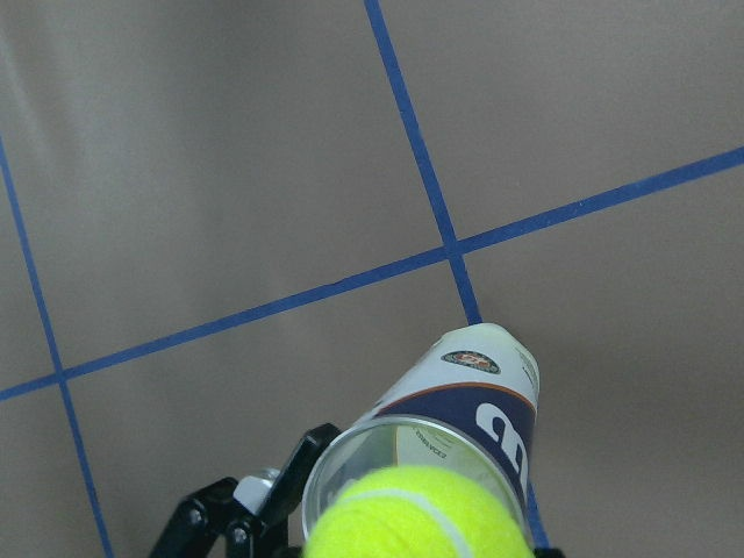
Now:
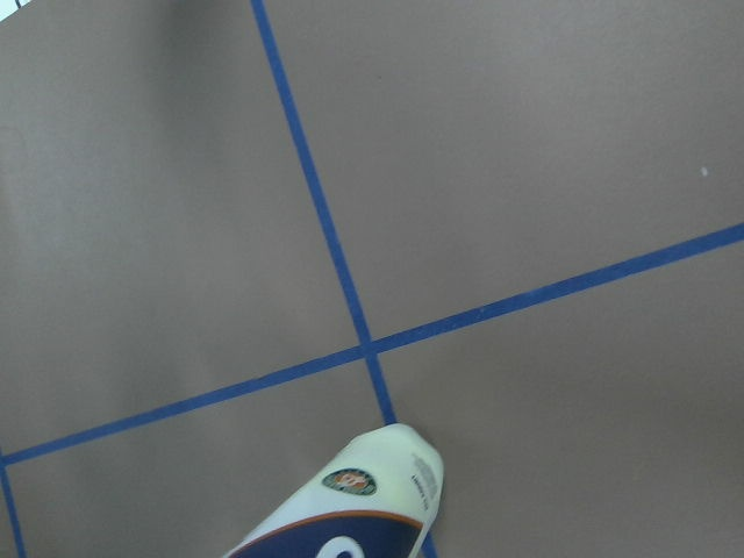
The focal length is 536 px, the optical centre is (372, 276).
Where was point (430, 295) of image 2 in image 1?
[522, 191]
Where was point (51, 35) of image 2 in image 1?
out of view
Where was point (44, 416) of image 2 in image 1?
[107, 329]
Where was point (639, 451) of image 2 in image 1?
out of view
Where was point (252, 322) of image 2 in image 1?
[329, 225]
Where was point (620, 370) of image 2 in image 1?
out of view
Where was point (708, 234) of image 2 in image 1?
out of view
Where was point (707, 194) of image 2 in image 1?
out of view
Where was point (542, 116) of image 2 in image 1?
out of view
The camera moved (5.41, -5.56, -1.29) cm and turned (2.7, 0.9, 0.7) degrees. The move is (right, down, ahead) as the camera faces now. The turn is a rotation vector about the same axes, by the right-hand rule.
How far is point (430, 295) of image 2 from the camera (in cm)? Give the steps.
Same point in image 1: (522, 191)
Lens distortion: small
Corrected for the turn = (522, 191) rotated by (-2.7, -0.9, -0.7) degrees = (511, 215)
Disparity in x = 511 - 430 = 81 px
Pixels from centre = 511 - 372 = 139 px
Depth = (focal length * move right - pixels from centre * move ahead) / disparity = (536 * 5.41 - 139 * (-1.29)) / 81 = (2899.76 - (-179.31)) / 81 = 3079.07 / 81 = 38.0 cm
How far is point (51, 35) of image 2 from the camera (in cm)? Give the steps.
Same point in image 1: out of view, so can't triangulate
Estimated depth: about 48.4 cm
